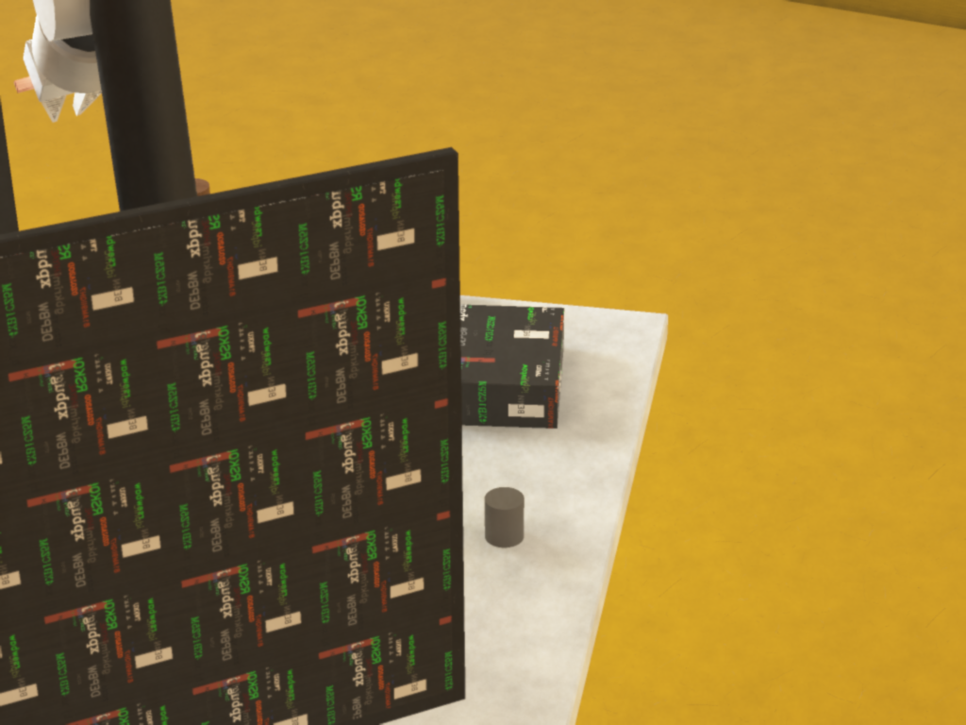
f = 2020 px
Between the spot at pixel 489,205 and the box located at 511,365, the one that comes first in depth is the box located at 511,365.
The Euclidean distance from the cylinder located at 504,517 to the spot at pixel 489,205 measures 2.08 meters.
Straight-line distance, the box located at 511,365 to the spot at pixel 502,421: 0.05 meters.
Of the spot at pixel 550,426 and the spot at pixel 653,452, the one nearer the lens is the spot at pixel 550,426.
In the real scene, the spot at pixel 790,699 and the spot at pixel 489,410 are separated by 0.88 meters, point to point.
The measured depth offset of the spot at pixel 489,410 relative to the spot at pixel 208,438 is 0.70 meters.
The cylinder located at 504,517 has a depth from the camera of 1.64 meters.
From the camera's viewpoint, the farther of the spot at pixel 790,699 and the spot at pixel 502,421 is the spot at pixel 790,699.
